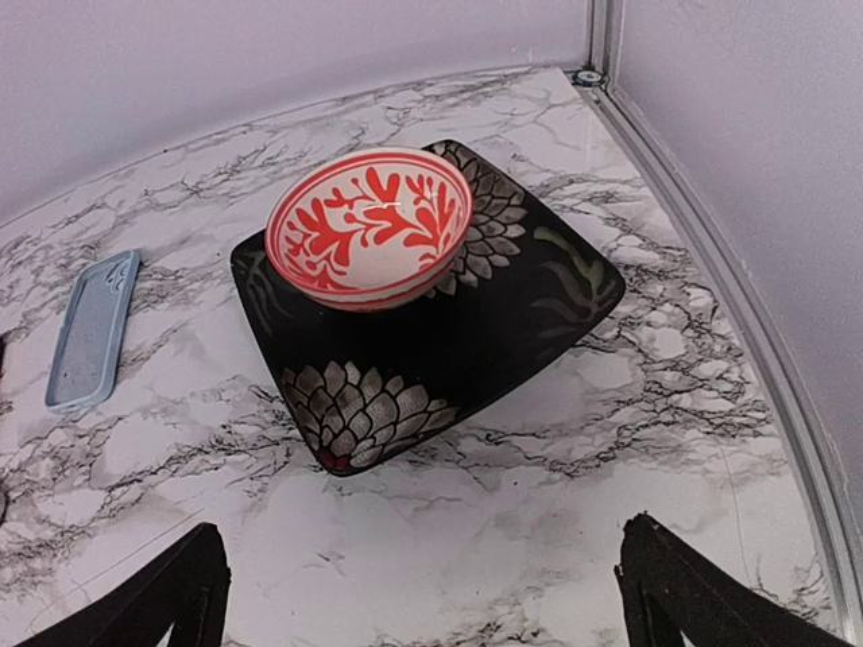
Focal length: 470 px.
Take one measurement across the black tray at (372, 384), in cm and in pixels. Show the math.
Real size ≈ 19.4 cm
Edges: (271, 372), (563, 223)
Apparent size = √((563 - 271)² + (372 - 223)²) = 328 px
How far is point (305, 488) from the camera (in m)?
0.232
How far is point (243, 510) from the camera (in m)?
0.228
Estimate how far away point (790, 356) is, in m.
0.253
